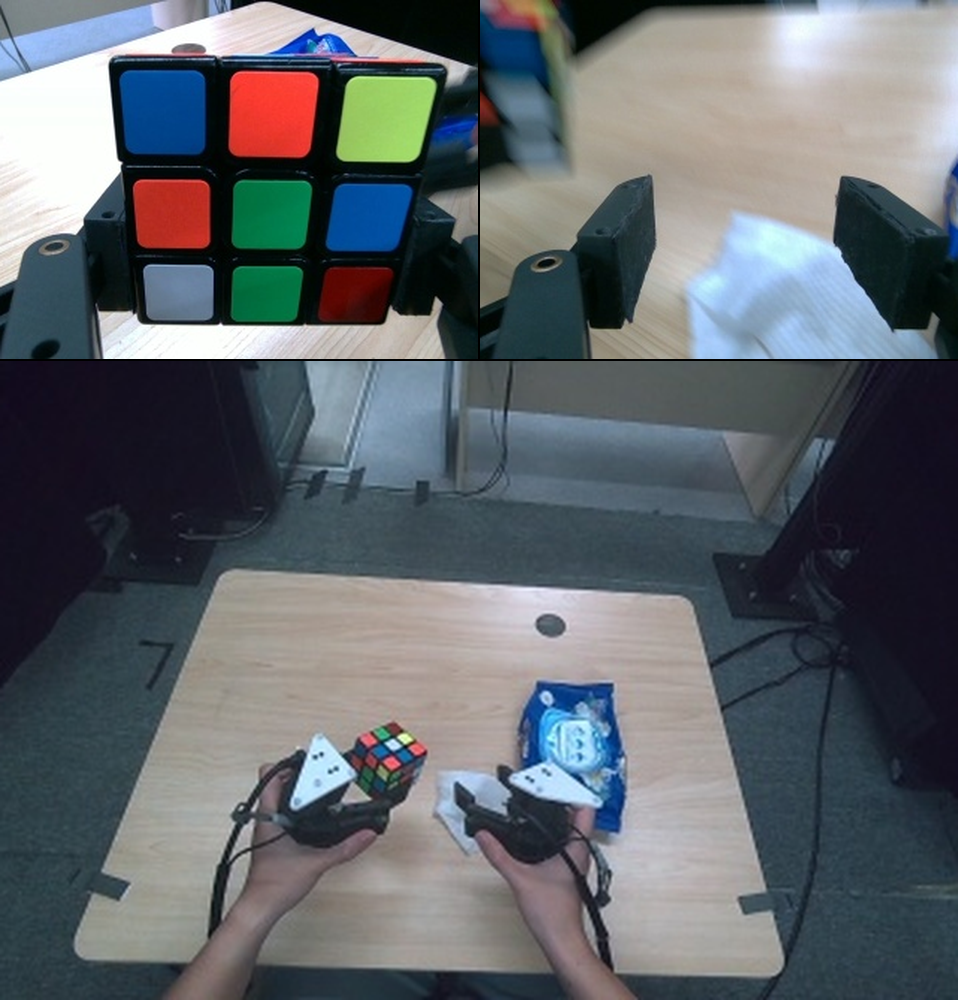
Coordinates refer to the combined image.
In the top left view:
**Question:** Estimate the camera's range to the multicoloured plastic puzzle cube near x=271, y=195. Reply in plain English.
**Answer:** It's roughly 6.8 centimeters from the lens.

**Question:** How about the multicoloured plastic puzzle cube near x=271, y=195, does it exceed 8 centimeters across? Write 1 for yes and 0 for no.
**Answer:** 0

